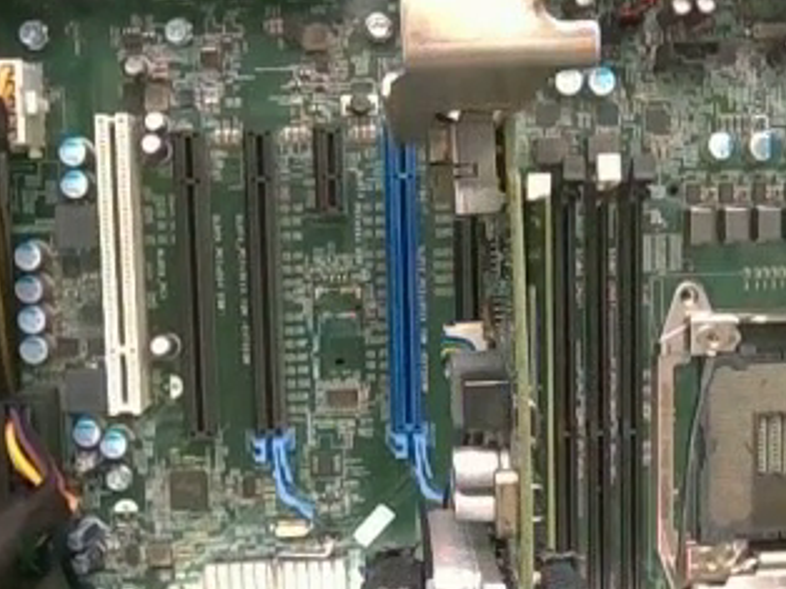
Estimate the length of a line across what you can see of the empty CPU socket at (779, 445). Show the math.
Real size: about 5.8 cm
Edges: (779, 354), (779, 537)
Size in the image = 537 - 354 = 183 px
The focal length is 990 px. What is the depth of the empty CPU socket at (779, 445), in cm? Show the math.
Depth = focal length * real size / size in the image = 990 * 5.8 / 183 = 31.4 cm
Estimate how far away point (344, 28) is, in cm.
29.0
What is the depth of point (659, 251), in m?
0.300
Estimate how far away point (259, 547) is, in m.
0.302
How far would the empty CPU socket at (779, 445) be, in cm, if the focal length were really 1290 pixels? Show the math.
Depth = focal length * real size / size in the image = 1290 * 5.8 / 183 = 40.9 cm
